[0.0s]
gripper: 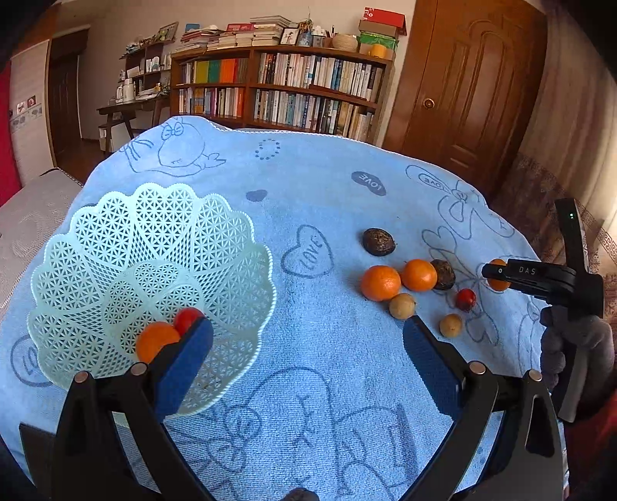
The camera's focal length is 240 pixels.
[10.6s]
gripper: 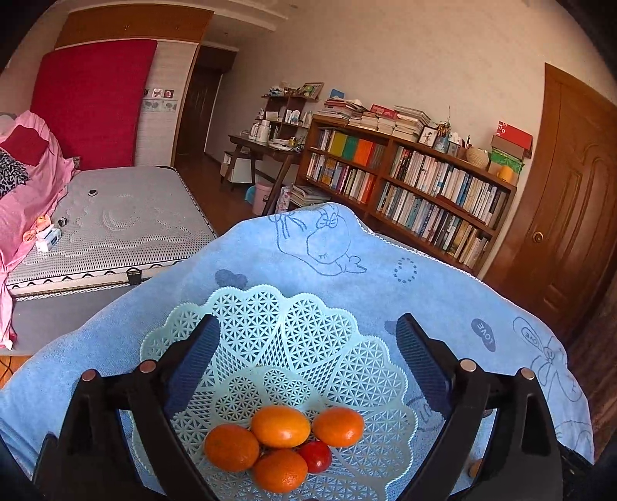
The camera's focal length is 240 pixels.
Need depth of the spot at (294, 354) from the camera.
Its depth is about 22.1 centimetres.
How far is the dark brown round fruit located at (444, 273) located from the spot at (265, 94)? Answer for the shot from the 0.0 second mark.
~150.8 centimetres
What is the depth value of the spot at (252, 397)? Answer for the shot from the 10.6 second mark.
The spot at (252, 397) sits about 17.7 centimetres away.
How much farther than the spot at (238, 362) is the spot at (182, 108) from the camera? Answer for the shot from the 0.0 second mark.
The spot at (182, 108) sits 138.5 centimetres further back.
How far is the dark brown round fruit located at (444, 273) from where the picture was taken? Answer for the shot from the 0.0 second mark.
Roughly 25.0 centimetres.
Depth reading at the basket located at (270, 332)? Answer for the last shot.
The camera is 22.1 centimetres from the basket located at (270, 332).
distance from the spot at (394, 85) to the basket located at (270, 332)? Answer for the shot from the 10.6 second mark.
Roughly 192.8 centimetres in a straight line.
